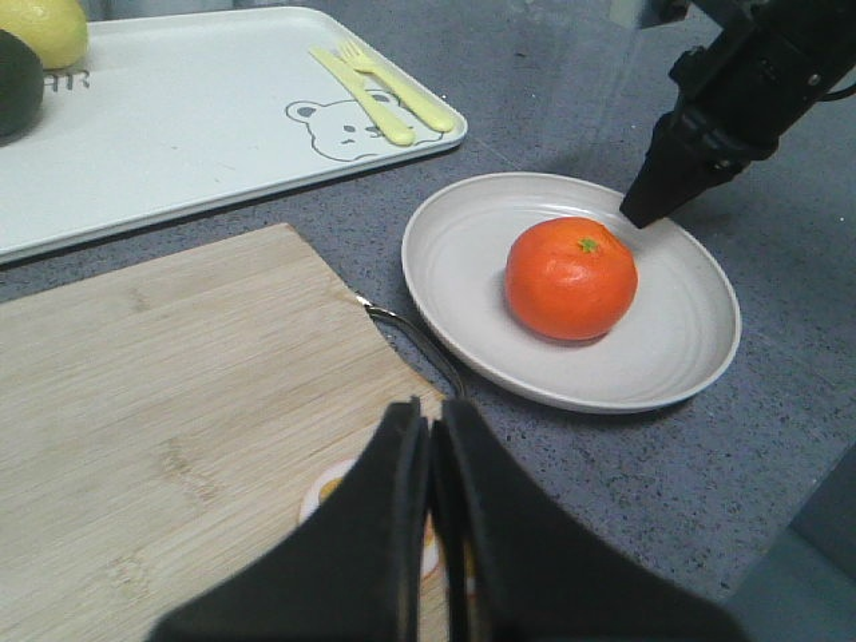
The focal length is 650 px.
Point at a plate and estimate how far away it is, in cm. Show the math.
Pixel: (673, 344)
Edges: (402, 238), (736, 349)
Span in the image = sqrt((736 - 402)**2 + (349 - 238)**2) = 352 px
Actual span ~ 19.3 cm
Distance = focal length * actual span / span in the image = 650 * 19.3 / 352 = 35.6 cm
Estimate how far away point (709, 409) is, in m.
0.36
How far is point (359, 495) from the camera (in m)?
0.09
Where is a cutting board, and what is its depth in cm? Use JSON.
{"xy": [182, 391], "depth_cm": 29.4}
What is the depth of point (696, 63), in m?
0.37
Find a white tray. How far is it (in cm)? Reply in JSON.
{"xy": [185, 114], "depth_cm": 48.4}
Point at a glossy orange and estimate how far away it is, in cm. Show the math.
Pixel: (571, 280)
Edges: (504, 278), (637, 278)
Span in the image = 637 - 504 = 133 px
Actual span ~ 7.3 cm
Distance = focal length * actual span / span in the image = 650 * 7.3 / 133 = 35.7 cm
